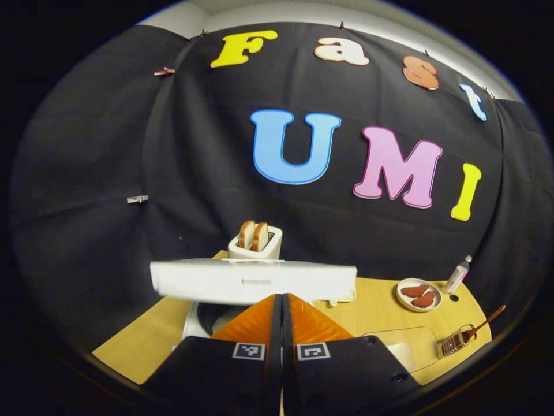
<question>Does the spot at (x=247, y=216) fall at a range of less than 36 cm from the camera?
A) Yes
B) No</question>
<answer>B</answer>
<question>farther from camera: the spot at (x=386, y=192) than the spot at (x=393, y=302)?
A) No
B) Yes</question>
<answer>B</answer>
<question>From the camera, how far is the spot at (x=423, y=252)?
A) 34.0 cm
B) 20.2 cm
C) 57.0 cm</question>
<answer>C</answer>
